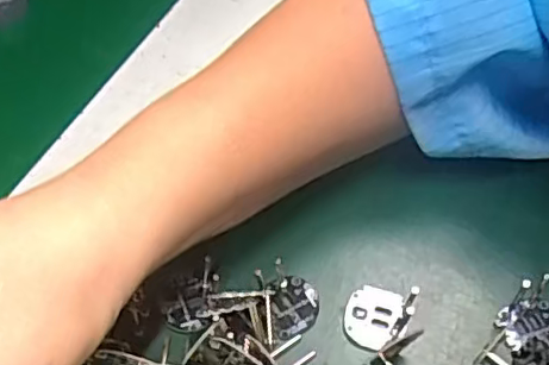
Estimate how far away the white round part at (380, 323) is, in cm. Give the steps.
Edges: (343, 316), (413, 316)
Real span ~ 2.6 cm
Span in pixels = 413 - 343 = 70 px
Focal length ~ 690 px
Depth = focal length * real span / span in pixels = 690 * 2.6 / 70 = 25.6 cm
